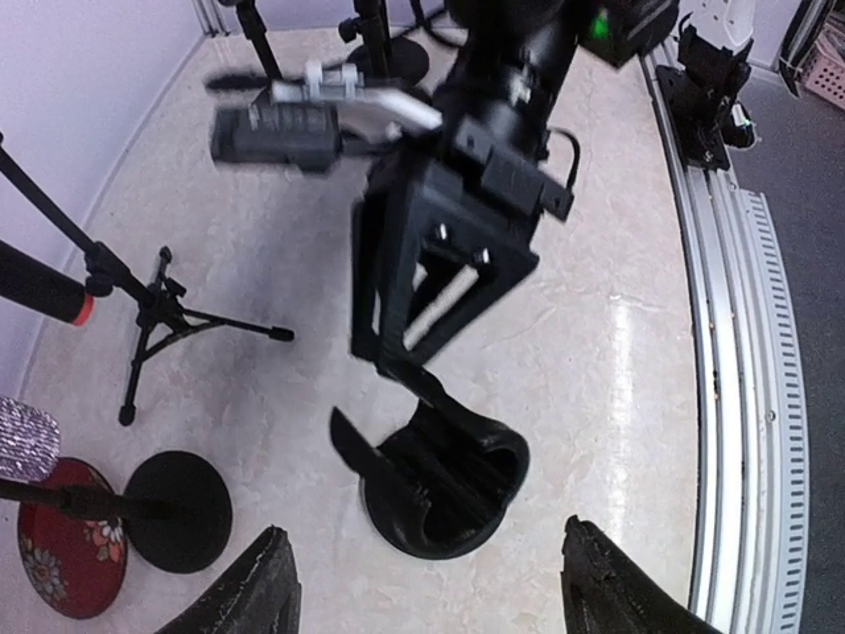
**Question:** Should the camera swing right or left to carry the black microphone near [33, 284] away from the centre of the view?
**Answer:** right

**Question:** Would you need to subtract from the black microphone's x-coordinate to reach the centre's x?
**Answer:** no

